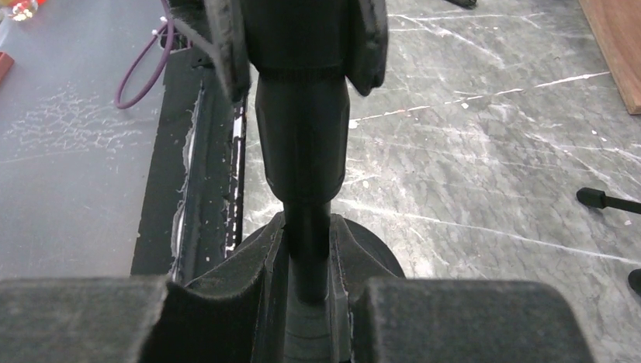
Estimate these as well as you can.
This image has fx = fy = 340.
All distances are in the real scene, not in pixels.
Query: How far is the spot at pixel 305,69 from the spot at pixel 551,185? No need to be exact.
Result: 319 millimeters
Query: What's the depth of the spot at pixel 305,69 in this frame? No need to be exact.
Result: 77 millimeters
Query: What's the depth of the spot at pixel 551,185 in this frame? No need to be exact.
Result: 308 millimeters
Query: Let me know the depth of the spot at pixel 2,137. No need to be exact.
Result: 508 millimeters
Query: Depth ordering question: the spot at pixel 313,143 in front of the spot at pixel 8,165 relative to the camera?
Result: yes
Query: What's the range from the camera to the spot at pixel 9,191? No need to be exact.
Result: 451 millimeters
